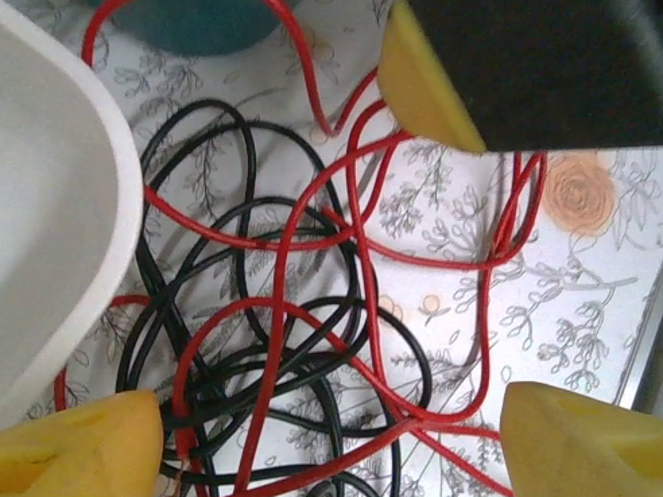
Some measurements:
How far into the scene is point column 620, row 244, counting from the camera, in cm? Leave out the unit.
23.8

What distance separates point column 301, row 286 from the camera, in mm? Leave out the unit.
199

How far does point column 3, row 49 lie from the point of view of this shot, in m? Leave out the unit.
0.136

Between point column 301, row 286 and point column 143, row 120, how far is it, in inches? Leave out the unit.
3.4

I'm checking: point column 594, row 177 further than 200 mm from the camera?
Yes

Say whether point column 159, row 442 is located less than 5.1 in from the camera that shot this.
Yes

